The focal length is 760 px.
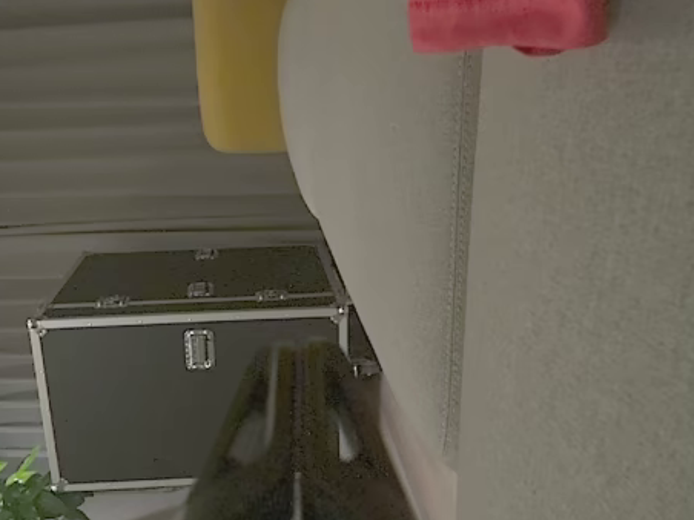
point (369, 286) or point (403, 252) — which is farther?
point (369, 286)

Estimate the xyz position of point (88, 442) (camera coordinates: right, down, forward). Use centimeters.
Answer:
(-98.9, 69.8, 279.0)

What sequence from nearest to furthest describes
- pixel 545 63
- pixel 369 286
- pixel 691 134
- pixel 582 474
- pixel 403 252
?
pixel 691 134, pixel 582 474, pixel 545 63, pixel 403 252, pixel 369 286

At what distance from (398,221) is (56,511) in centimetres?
314.3

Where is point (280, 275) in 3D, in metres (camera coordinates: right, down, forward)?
(-0.282, 0.065, 3.146)

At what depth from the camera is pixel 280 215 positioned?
3.793 m

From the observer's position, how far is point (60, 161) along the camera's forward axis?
11.809ft

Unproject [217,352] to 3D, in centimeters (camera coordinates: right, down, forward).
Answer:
(-48.2, 34.2, 275.8)

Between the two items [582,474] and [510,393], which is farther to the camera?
[510,393]

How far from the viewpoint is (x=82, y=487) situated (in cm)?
284.1

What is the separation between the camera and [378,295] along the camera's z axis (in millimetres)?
758

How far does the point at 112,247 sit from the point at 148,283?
781 mm

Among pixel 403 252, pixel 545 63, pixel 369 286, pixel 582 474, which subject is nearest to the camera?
pixel 582 474

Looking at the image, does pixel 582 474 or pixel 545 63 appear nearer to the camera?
pixel 582 474

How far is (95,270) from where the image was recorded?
322.9 cm

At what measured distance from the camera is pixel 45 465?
11.501ft

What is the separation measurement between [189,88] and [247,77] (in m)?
0.898

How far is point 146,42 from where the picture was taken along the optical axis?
137.71 inches

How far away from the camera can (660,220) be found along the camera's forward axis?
0.207 metres

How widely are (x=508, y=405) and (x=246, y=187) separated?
11.442 ft

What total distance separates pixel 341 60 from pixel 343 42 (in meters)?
0.027

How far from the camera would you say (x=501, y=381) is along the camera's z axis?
33.2 centimetres

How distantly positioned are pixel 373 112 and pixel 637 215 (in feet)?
1.783
